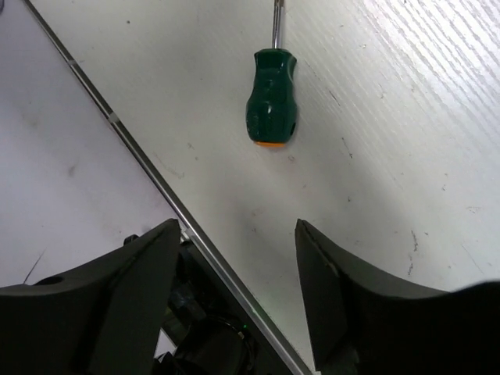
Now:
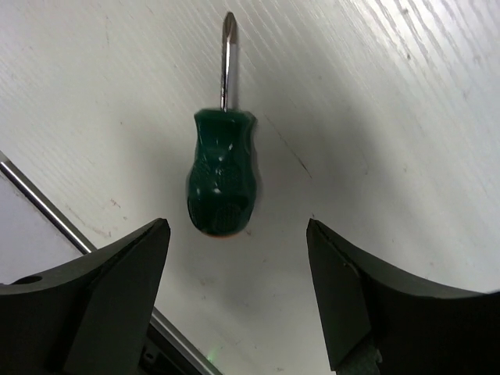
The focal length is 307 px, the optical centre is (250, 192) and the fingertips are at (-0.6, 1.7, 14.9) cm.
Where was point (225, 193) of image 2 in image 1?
[273, 105]
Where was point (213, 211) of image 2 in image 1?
[264, 119]
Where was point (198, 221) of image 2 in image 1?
[253, 131]
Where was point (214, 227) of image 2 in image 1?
[264, 134]
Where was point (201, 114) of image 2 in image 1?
[259, 51]
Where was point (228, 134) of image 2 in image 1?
[276, 63]
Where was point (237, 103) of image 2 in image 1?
[283, 47]
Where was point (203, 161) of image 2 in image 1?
[258, 84]
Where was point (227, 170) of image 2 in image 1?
[275, 88]
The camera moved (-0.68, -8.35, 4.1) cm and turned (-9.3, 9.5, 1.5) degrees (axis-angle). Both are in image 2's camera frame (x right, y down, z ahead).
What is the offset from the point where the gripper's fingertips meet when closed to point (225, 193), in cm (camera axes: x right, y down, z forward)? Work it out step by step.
In image 1: (273, 105)
Lens distortion: small
With the camera's turn undone = (273, 105) rotated by (9.3, -9.5, -1.5) degrees = (219, 48)
Disparity in y = 48 − 193 = -145 px
Pixels from centre = 48 − 192 = -144 px
Depth = (focal length × move down − pixels from centre × move ahead) / disparity = (307 × (-8.35) − (-144) × 4.1) / (-145) = (-2563.45 − (-590.4)) / (-145) = -1973.05 / (-145) = 13.6 cm
Right of the camera = (x − centre x) × depth / focal length = (225 − 250) × 13.6 / 307 = -1.1 cm
Down from the camera = (y − centre y) × depth / focal length = (193 − 192) × 13.6 / 307 = 0.0 cm
From the fingertips = (right, down, depth) − fingertips = (-1.1, 0.0, 13.6) − (-0.6, 1.7, 14.9) = (-0.5, -1.7, -1.3) cm
Between the fingers? no
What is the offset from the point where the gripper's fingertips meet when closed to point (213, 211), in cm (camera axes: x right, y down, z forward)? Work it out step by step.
In image 1: (264, 119)
Lens distortion: small
With the camera's turn undone = (264, 119) rotated by (9.3, -9.5, -1.5) degrees = (209, 63)
Disparity in y = 63 − 211 = -148 px
Pixels from centre = 63 − 192 = -129 px
Depth = (focal length × move down − pixels from centre × move ahead) / disparity = (307 × (-8.35) − (-129) × 4.1) / (-148) = (-2563.45 − (-528.9)) / (-148) = -2034.55 / (-148) = 13.7 cm
Right of the camera = (x − centre x) × depth / focal length = (213 − 250) × 13.7 / 307 = -1.7 cm
Down from the camera = (y − centre y) × depth / focal length = (211 − 192) × 13.7 / 307 = 0.8 cm
From the fingertips = (right, down, depth) − fingertips = (-1.7, 0.8, 13.7) − (-0.6, 1.7, 14.9) = (-1.1, -0.9, -1.2) cm
Between the fingers? maybe
